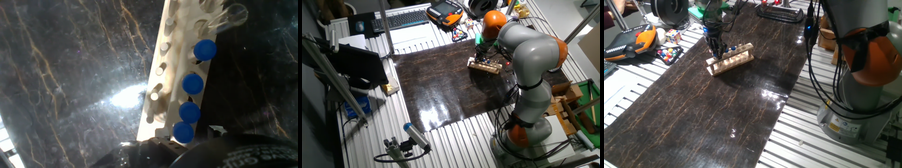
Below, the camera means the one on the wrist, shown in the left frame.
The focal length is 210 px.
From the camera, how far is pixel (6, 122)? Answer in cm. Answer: About 32.3cm.
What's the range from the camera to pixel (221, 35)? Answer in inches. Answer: 12.5in.
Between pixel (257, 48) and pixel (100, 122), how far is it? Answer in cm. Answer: About 26.4cm.
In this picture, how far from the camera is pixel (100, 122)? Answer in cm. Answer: About 32.3cm from the camera.
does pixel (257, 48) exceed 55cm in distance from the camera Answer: No
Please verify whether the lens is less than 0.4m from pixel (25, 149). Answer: Yes
